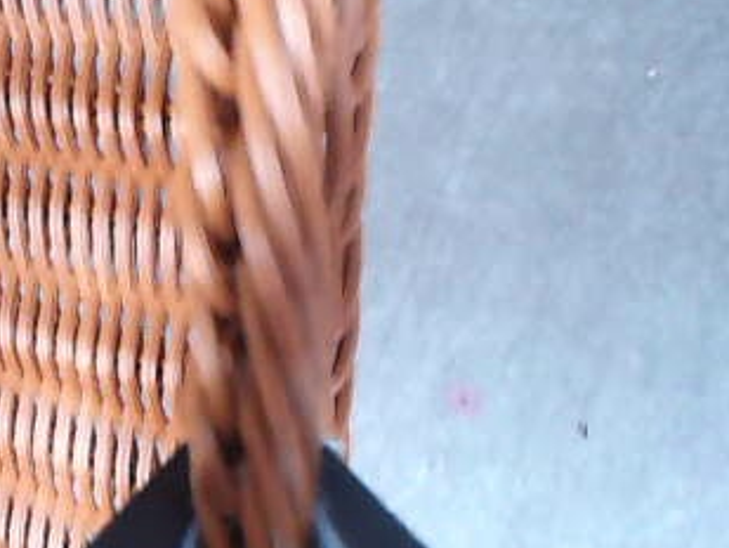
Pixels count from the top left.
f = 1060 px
* **pixel (112, 350) vs pixel (116, 539) farther:** Pixel (112, 350)
* **range to pixel (104, 367):** 190 mm
* **distance from pixel (112, 350) to pixel (1, 232):** 37 mm
